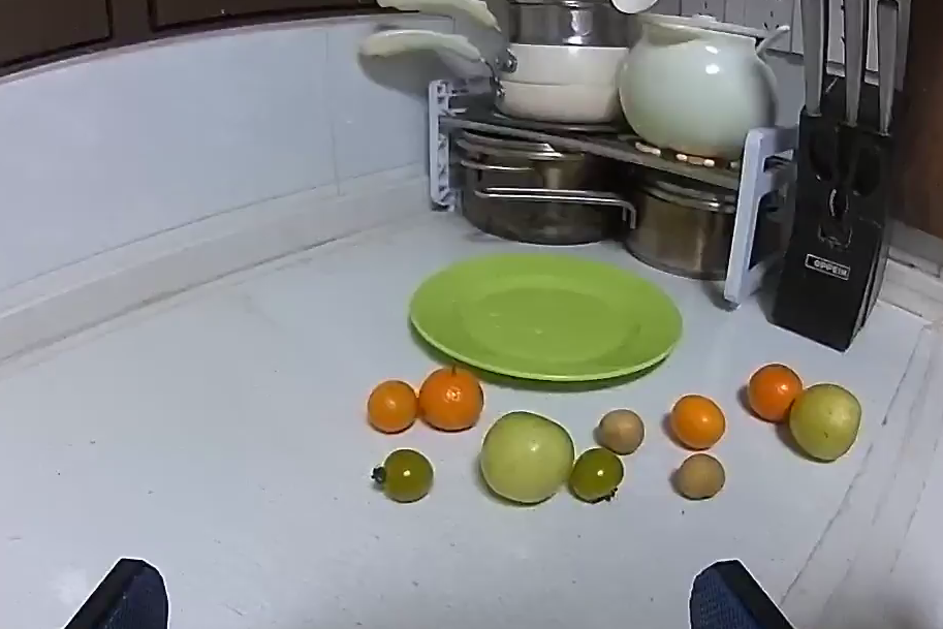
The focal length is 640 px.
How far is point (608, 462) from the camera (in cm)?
33.8
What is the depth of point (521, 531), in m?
0.328
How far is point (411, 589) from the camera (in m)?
0.297
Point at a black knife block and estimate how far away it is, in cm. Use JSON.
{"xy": [846, 165], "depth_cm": 40.0}
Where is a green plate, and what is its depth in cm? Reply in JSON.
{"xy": [519, 314], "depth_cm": 52.6}
